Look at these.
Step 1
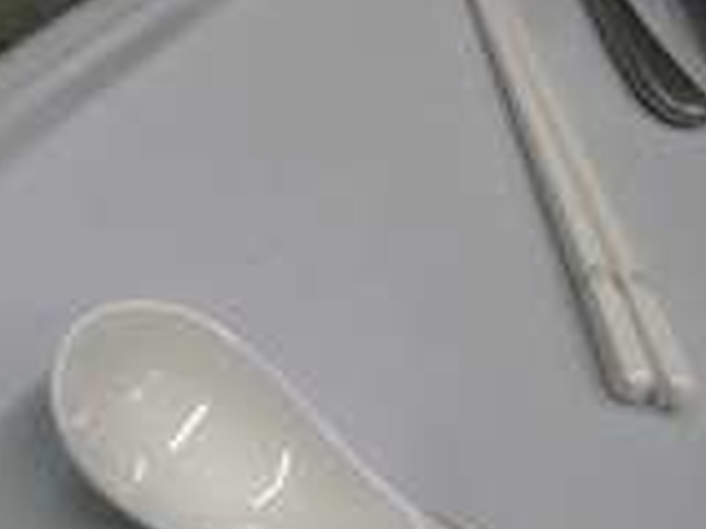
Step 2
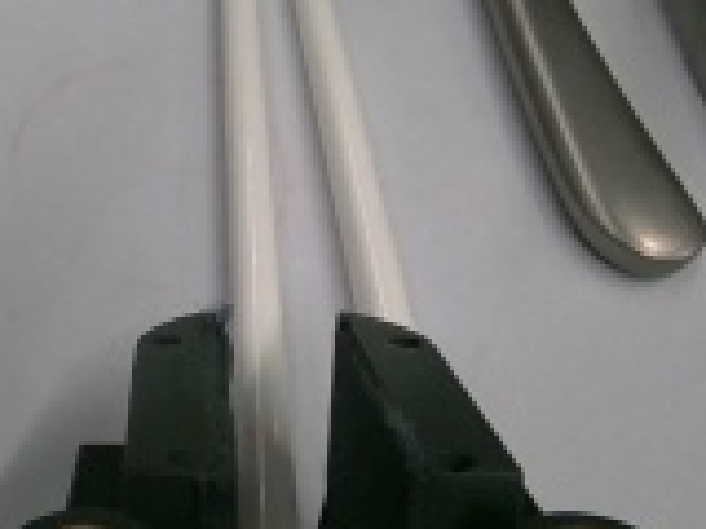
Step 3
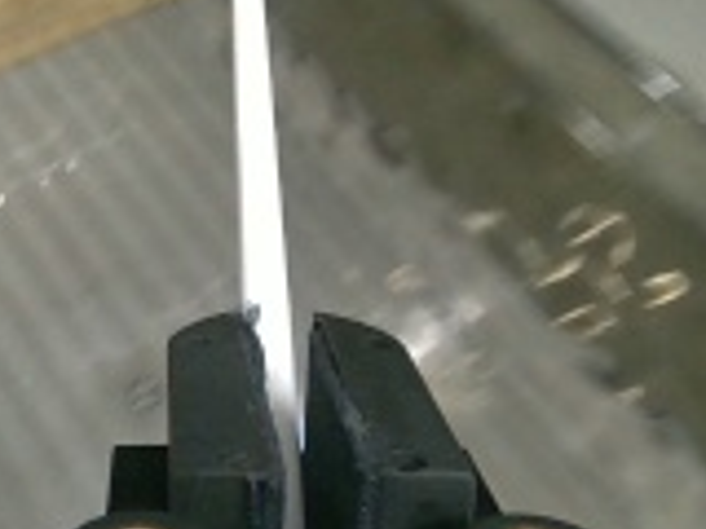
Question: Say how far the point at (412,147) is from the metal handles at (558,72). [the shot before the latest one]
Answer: 0.03 metres

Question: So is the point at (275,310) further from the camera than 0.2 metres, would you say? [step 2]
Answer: no

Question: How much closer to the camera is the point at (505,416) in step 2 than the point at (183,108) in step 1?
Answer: 0.13 metres

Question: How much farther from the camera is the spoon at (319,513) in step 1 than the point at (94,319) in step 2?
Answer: 0.05 metres

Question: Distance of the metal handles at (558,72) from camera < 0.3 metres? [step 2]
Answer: yes

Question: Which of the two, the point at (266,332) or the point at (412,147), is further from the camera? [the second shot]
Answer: the point at (412,147)

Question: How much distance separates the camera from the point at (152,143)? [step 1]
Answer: 0.24 metres

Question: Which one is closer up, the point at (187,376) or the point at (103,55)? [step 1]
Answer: the point at (187,376)

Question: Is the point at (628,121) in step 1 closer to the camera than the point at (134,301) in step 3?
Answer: no

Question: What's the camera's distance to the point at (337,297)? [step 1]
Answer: 0.21 metres

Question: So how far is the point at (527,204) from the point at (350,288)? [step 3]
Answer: 0.05 metres

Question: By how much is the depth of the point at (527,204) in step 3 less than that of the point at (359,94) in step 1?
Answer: 0.04 metres

